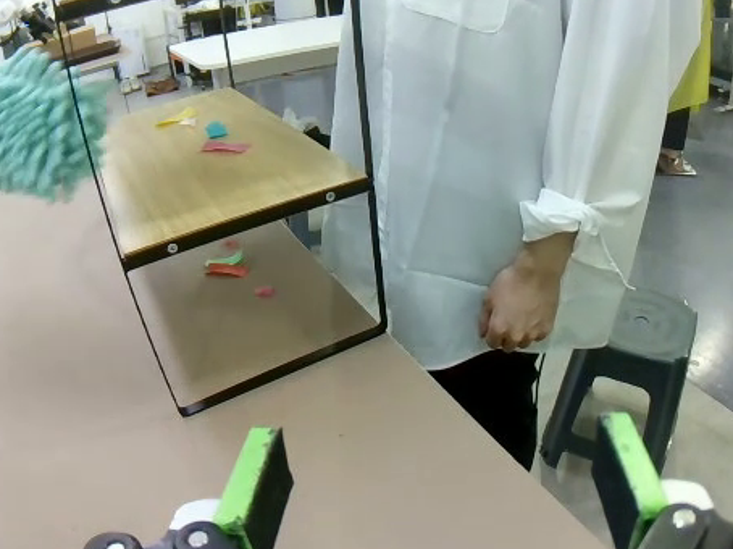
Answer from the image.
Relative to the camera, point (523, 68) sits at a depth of 52.2 cm.
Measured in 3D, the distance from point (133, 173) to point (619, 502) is 52.7 cm.
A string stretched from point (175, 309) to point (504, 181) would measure 38.0 cm.
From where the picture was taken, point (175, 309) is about 62.2 cm away.
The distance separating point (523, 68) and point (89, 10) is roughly 39.1 cm.
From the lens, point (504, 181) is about 57.9 cm away.
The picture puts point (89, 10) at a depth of 30.3 cm.
